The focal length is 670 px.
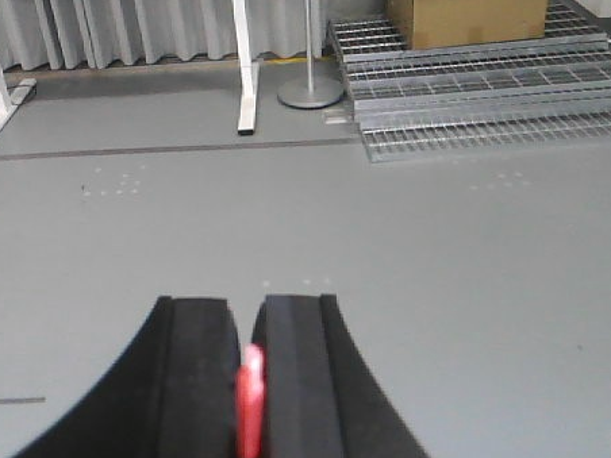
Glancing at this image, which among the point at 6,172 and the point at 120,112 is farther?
the point at 120,112

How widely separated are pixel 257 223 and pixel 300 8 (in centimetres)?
132.7

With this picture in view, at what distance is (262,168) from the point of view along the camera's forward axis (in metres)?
2.21

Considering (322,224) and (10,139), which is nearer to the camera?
(322,224)

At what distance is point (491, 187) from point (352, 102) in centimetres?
57.8

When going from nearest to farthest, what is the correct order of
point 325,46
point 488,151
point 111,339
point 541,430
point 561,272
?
point 541,430
point 111,339
point 561,272
point 488,151
point 325,46

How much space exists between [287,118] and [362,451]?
8.026 feet

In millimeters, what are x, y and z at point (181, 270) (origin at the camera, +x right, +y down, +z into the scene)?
(-331, 113, 1782)

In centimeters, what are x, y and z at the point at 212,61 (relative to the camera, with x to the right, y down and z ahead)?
(-42.1, -76.6, 298.0)

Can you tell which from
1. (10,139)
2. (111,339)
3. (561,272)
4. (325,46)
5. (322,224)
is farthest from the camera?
(325,46)

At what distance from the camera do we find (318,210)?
1992 mm

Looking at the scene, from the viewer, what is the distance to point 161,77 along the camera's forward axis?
2.88m

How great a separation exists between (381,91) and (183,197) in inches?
31.92

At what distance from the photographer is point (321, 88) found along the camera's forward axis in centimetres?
266.0

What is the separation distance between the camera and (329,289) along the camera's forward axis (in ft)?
5.40

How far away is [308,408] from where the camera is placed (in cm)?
9.7

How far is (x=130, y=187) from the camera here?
2142 millimetres

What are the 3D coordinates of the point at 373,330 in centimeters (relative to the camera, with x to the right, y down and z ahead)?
(15.5, 23.2, 158.9)

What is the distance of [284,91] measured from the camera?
2660 millimetres

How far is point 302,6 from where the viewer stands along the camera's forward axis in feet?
9.39

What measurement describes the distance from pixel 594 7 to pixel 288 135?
1531 millimetres

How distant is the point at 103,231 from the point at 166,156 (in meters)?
0.45

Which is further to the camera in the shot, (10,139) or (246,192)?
(10,139)
